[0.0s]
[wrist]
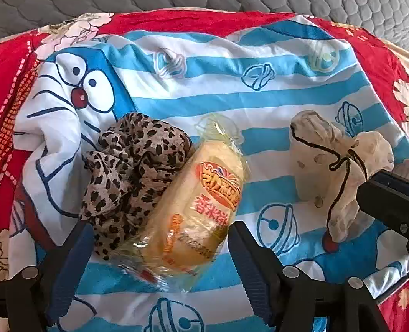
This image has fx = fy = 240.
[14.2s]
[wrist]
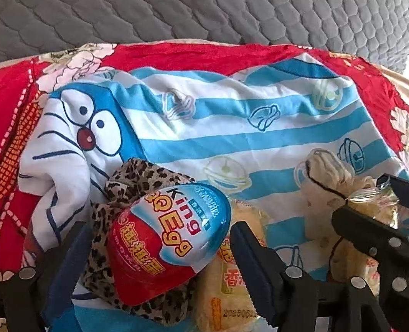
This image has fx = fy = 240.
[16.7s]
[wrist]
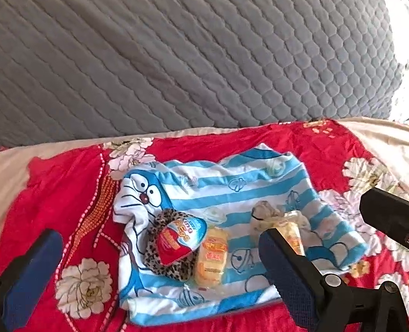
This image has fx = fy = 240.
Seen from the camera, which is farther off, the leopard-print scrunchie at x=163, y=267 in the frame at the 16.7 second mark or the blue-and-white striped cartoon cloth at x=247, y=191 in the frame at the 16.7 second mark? The blue-and-white striped cartoon cloth
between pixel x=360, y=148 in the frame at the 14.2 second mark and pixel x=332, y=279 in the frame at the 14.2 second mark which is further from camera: Pixel x=360, y=148 in the frame at the 14.2 second mark
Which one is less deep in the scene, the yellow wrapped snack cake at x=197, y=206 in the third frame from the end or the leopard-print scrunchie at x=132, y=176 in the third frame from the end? The yellow wrapped snack cake
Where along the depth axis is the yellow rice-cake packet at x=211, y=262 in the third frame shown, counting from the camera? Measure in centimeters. 29.0 cm
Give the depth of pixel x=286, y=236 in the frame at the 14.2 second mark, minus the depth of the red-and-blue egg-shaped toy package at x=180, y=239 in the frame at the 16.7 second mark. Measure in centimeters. -11.6 cm
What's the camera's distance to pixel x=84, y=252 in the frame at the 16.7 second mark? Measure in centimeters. 30.4 cm
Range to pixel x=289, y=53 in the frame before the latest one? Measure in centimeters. 32.3 cm
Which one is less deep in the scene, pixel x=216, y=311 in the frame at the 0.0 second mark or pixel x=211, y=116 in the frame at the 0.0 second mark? Pixel x=216, y=311 in the frame at the 0.0 second mark
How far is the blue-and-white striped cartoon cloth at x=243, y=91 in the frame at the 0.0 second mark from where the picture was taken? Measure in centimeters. 21.6 cm
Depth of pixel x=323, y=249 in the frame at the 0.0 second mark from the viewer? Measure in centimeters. 15.6 cm
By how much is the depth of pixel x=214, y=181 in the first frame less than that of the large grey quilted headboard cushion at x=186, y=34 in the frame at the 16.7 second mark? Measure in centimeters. 35.7 cm
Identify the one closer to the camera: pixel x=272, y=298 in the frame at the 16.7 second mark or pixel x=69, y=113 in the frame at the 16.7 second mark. Pixel x=272, y=298 in the frame at the 16.7 second mark
